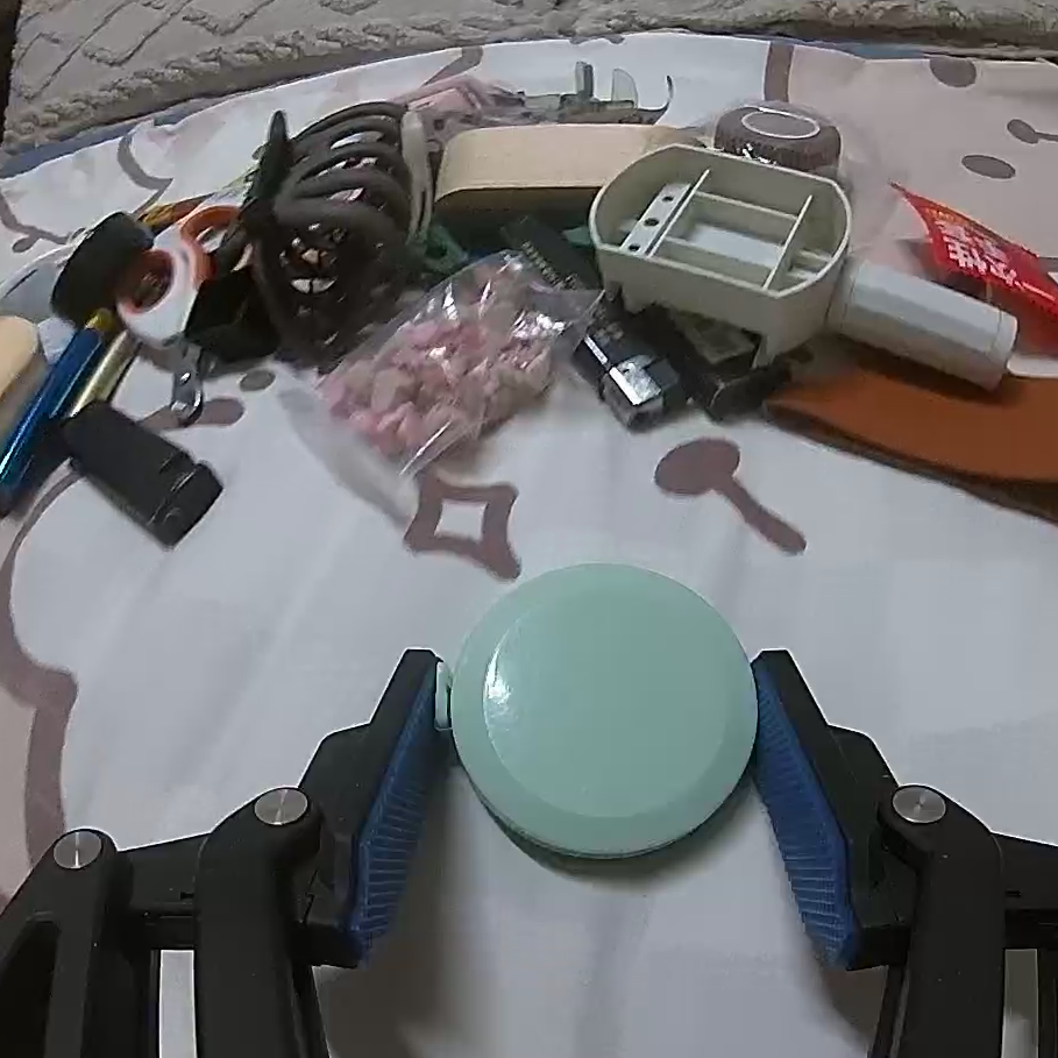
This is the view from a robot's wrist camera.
[request] How wide must the gripper open to fit around the round mint-green compact (mm)?
[reply] approximately 47 millimeters
[request] From where this photo was taken, how far away is the beige lint remover (mm)?
[reply] approximately 165 millimeters
[request] How far away does the orange strap sit from the point where this was shot (mm)?
[reply] approximately 139 millimeters
